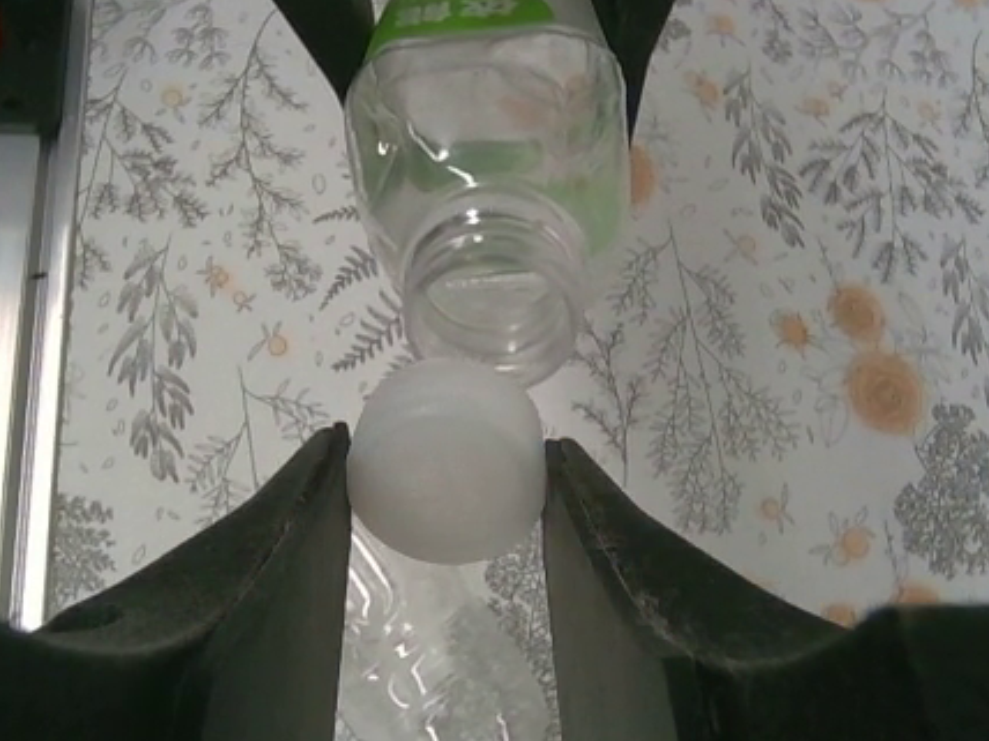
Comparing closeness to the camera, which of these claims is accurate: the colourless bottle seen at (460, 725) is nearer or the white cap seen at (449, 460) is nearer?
the white cap is nearer
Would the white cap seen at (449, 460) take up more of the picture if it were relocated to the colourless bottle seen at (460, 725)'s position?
no
